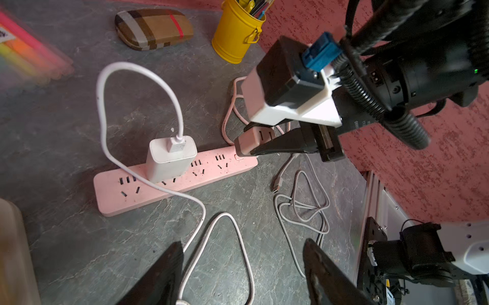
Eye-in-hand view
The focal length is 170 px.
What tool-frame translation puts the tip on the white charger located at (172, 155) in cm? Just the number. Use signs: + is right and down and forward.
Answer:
[-7, +0, +9]
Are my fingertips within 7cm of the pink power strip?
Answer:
nope
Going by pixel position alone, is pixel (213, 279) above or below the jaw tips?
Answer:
below
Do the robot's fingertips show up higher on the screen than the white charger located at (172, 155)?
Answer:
nope
